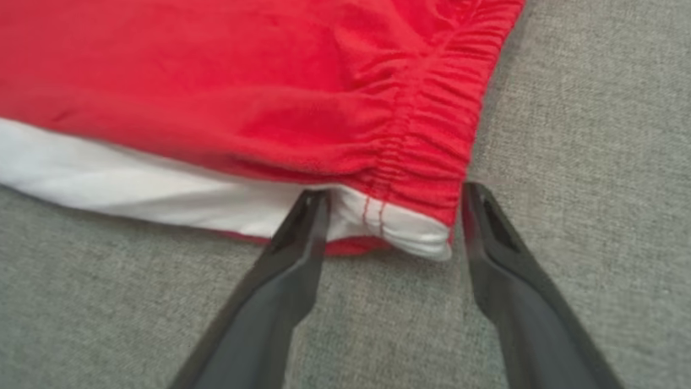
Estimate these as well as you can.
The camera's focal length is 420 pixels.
Estimate the distance from the camera to the spot at (661, 319). I need it in cm. Just the number.
9.6
Taking the spot at (608, 386) as the reference, how far behind it is the spot at (370, 124) in depth in cm? Just the number.
4.9
Depth estimate for the spot at (75, 82), please. I need it in cm. Just the number.
14.2
Quick check: how far is the spot at (608, 386) from the spot at (75, 82) in cm? Just the number.
16.7
Depth check: is the spot at (595, 386) in front of the spot at (171, 122) from the camera's point of view?
Yes
Need depth of the spot at (399, 319) from the camera. I need it in cm. Just the number.
10.6
how far away is the spot at (595, 386) from the spot at (399, 319)
I need it in cm. Just the number.
5.2
